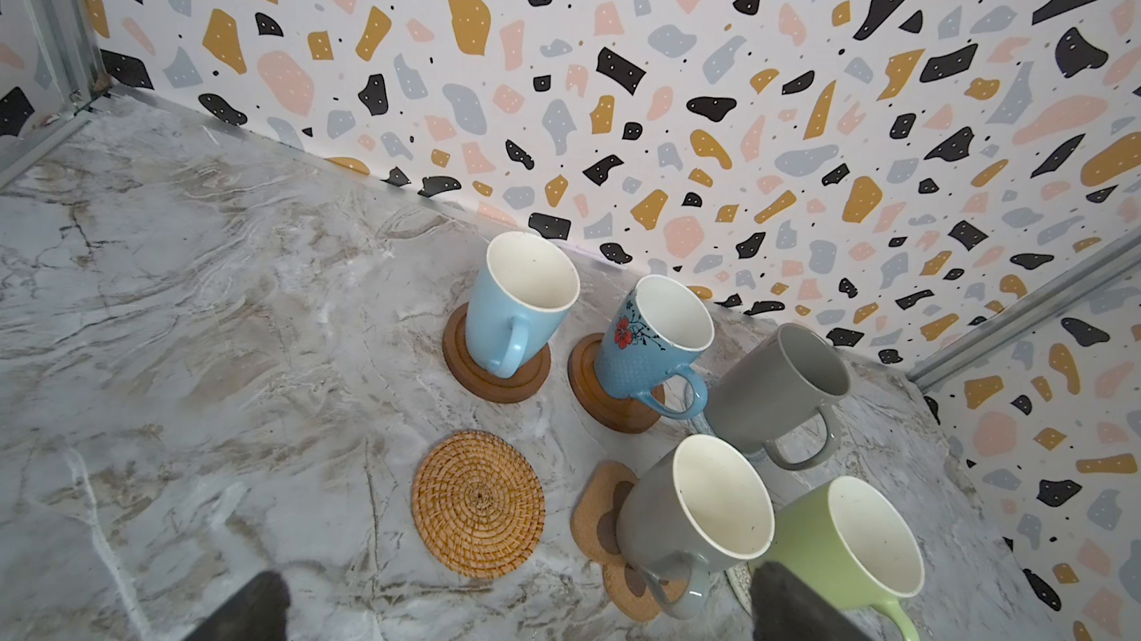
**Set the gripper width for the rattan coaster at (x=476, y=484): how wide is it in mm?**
105 mm.

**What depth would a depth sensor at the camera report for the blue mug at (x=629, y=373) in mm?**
433 mm.

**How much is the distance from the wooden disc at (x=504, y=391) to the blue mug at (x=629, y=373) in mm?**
116 mm.

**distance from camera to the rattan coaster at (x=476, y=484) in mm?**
371 mm.

